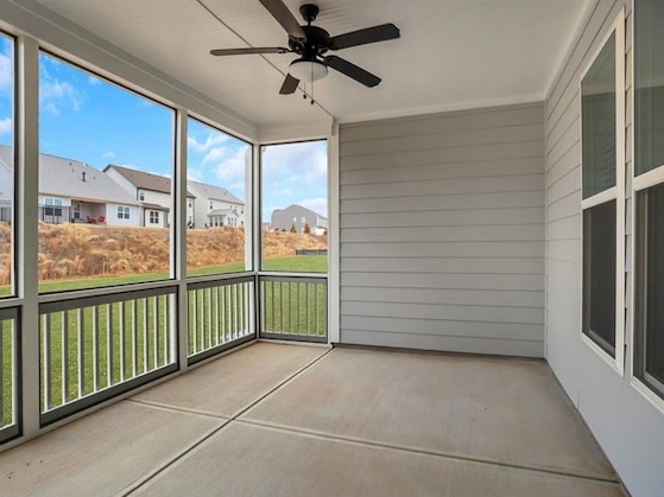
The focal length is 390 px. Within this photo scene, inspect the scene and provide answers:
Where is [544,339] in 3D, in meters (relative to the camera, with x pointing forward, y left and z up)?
(4.01, -2.20, -0.95)

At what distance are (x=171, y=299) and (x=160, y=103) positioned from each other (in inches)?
72.9

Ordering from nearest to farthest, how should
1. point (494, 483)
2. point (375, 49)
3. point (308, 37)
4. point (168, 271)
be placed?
point (494, 483), point (308, 37), point (375, 49), point (168, 271)

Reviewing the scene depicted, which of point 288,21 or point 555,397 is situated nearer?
point 288,21

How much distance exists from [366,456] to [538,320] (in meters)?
2.65

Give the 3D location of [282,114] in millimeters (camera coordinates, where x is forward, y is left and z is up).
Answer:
(4624, 593, 1595)

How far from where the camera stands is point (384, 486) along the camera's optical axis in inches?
78.8

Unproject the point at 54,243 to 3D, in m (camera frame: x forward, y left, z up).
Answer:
(2.79, 1.99, 0.03)

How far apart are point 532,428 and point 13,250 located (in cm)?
359

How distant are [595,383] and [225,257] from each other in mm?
3738

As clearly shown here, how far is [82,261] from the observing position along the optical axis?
2.99 metres

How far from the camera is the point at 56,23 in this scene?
103 inches

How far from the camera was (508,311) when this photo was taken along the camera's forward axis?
4118 millimetres

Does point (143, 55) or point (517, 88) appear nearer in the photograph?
point (143, 55)

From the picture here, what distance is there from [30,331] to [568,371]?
389 cm

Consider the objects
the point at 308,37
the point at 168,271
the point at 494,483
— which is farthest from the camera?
the point at 168,271

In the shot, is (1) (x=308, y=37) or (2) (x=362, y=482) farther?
(1) (x=308, y=37)

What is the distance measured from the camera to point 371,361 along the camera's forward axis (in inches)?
165

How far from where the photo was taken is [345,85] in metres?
3.77

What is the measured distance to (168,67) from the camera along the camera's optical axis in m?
3.41

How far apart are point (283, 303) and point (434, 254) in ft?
6.73

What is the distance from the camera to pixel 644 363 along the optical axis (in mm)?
1718

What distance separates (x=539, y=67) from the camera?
11.1ft
